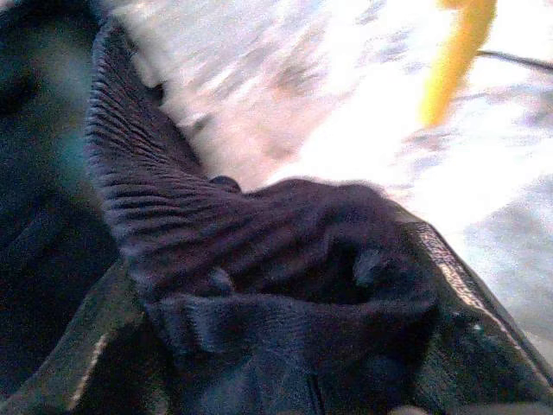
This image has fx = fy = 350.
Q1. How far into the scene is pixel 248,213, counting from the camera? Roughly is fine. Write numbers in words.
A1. seven centimetres

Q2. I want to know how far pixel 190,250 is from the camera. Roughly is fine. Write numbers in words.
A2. six centimetres

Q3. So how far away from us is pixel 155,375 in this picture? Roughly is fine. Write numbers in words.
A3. six centimetres

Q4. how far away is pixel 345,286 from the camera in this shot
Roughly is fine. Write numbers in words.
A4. seven centimetres

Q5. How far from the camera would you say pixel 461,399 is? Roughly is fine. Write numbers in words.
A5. six centimetres

